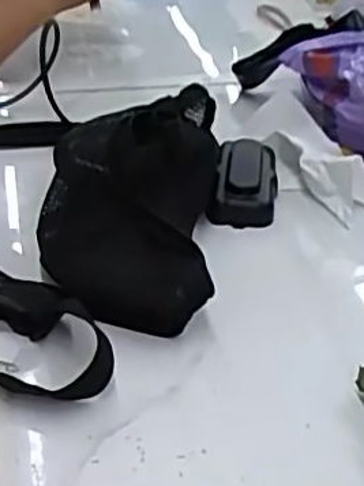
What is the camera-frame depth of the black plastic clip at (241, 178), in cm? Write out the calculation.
Edges: (241, 138), (241, 228)
Physical span parallel to the image plane ≈ 7.2 cm
Apparent span = 228 - 138 = 90 px
Focal length ≈ 780 px
Distance from the camera = focal length × physical span / apparent span = 780 × 7.2 / 90 = 62.4 cm
